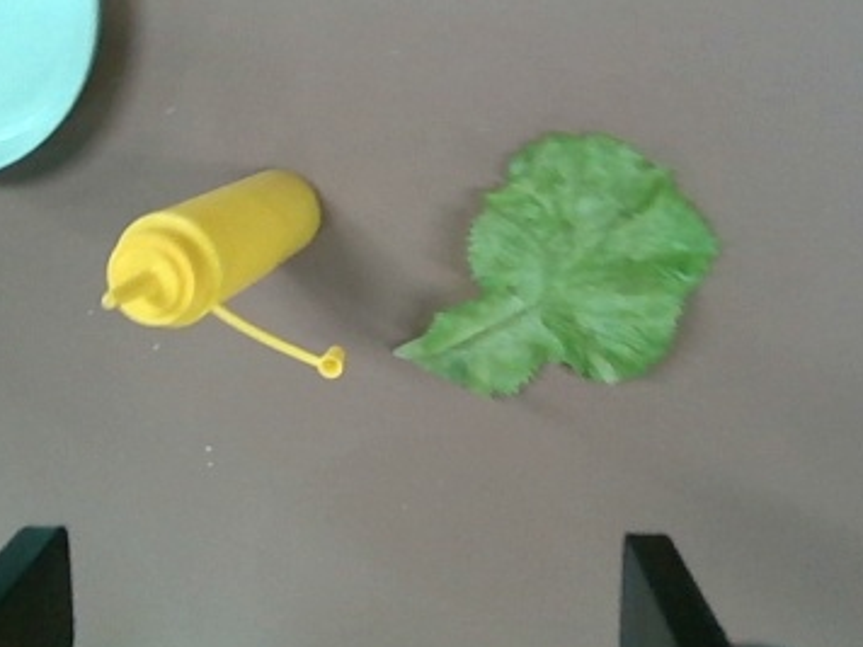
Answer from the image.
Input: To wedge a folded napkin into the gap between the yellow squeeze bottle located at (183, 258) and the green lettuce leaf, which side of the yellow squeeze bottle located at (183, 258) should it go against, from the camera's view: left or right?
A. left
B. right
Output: B
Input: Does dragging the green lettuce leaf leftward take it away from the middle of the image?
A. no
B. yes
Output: A
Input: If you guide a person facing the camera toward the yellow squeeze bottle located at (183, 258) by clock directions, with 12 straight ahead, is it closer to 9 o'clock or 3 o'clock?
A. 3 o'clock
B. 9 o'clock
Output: A
